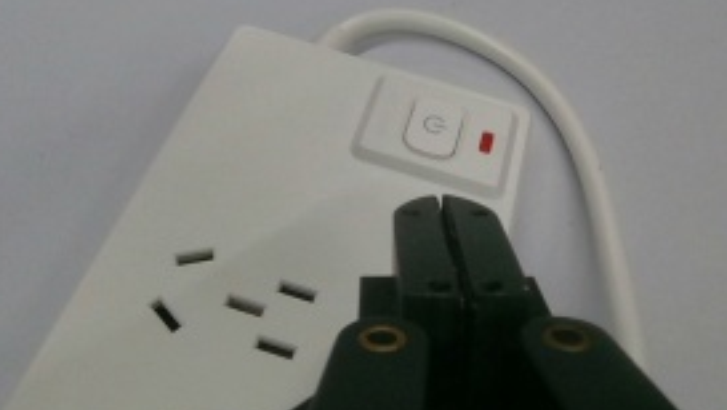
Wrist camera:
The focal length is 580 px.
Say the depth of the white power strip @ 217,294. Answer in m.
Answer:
approximately 0.121 m
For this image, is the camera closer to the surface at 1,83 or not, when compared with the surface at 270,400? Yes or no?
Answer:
no
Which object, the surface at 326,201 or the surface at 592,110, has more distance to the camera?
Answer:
the surface at 592,110
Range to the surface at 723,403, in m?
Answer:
approximately 0.143 m
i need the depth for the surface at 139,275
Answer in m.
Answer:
approximately 0.121 m
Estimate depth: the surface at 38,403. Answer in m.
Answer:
approximately 0.107 m
